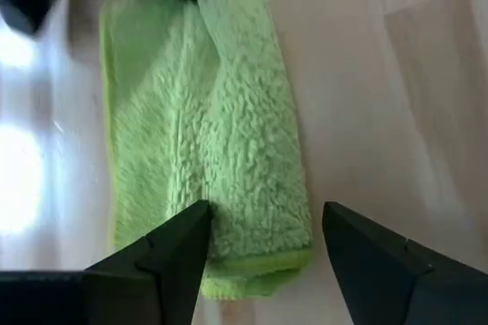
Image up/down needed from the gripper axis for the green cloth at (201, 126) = Up
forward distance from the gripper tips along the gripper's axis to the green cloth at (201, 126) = 2.2 cm
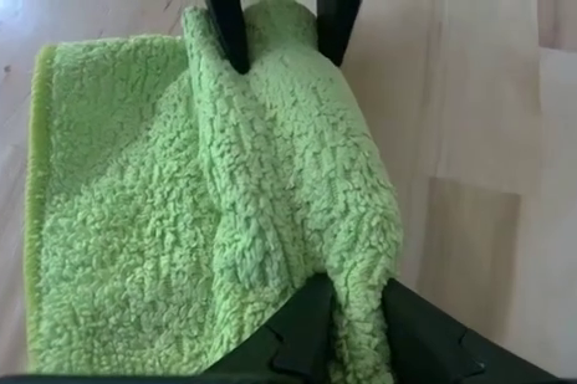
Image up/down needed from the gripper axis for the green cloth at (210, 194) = Up
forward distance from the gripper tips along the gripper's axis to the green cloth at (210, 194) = 2.6 cm
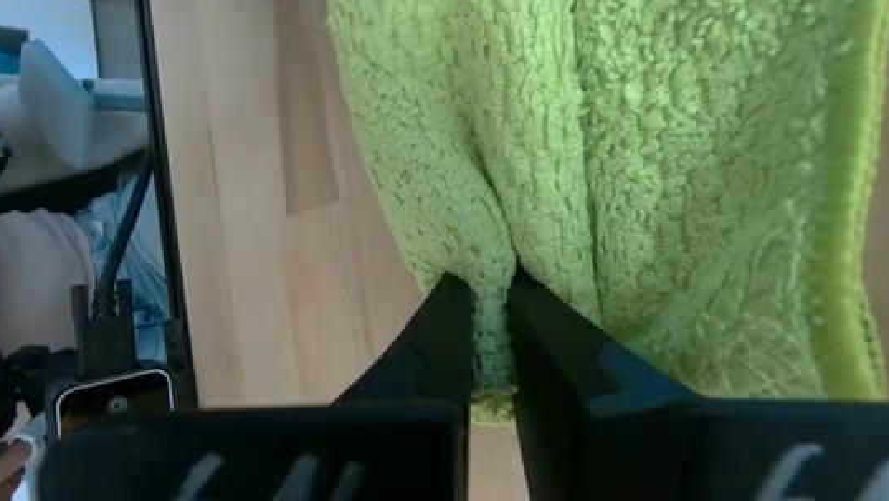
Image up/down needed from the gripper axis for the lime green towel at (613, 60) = Up
